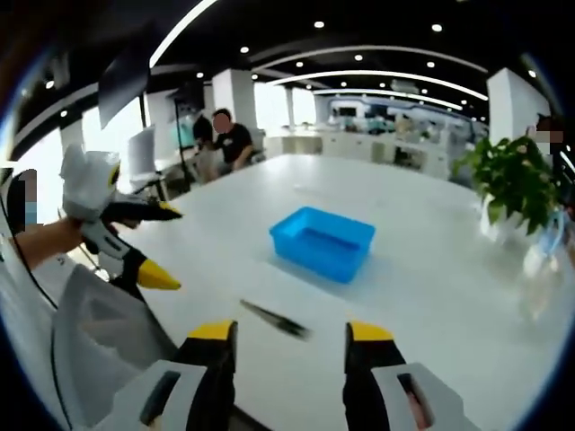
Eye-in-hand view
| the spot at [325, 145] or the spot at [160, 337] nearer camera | the spot at [160, 337] |
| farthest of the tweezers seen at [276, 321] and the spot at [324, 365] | the tweezers seen at [276, 321] |
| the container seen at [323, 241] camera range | 16 inches |
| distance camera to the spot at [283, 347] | 9 inches |
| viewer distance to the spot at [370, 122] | 162 inches |
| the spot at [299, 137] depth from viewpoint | 127 inches |
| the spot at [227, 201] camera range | 25 inches |
